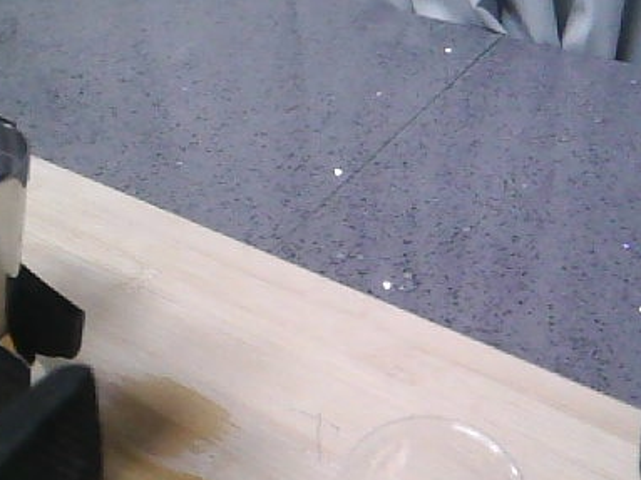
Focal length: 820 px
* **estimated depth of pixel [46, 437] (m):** 0.10
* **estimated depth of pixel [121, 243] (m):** 0.40
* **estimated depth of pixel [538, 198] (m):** 0.45
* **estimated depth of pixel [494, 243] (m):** 0.42
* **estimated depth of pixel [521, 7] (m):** 0.60
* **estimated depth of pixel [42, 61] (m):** 0.60
